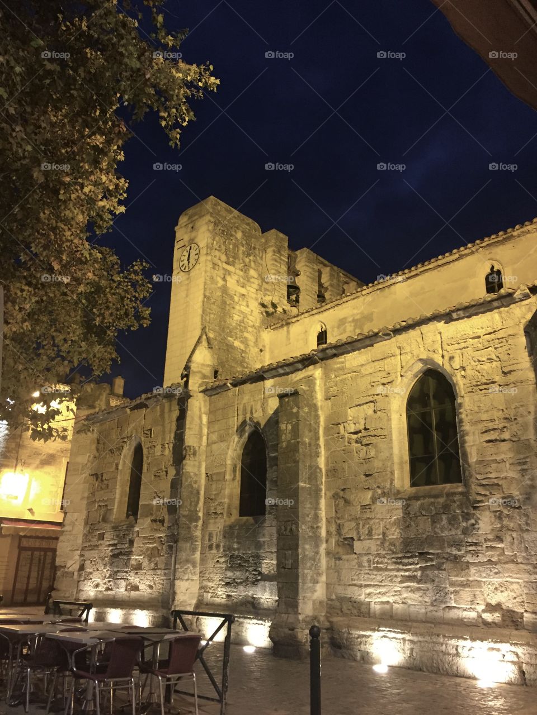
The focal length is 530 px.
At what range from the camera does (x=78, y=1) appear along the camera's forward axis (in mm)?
6277

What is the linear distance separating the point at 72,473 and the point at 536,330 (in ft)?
42.6

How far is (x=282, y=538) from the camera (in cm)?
964

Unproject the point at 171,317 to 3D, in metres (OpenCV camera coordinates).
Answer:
(-2.87, -1.20, 15.80)

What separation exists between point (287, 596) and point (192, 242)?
1041 centimetres

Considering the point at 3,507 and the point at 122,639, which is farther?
the point at 3,507

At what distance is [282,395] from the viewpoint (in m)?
10.5

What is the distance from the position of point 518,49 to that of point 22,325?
7409 millimetres

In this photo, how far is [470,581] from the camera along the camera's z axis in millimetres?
7824

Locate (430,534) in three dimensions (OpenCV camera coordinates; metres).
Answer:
(2.55, 2.79, 8.41)

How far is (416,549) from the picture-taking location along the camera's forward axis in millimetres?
8516

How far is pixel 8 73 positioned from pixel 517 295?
743cm

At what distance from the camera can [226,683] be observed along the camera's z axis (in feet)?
17.6

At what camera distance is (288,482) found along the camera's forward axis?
984cm

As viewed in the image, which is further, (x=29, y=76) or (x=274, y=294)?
(x=274, y=294)

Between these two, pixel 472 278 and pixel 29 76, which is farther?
pixel 472 278

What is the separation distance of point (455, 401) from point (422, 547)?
243 centimetres

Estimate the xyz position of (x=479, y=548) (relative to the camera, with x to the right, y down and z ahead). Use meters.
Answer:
(3.09, 2.81, 7.86)

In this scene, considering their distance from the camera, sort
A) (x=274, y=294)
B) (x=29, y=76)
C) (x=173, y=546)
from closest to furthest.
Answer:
(x=29, y=76)
(x=173, y=546)
(x=274, y=294)

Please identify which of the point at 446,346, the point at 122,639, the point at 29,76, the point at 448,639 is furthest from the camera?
the point at 446,346

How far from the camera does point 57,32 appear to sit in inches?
248

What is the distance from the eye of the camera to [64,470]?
67.2 ft

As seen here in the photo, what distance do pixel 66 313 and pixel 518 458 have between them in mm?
7353
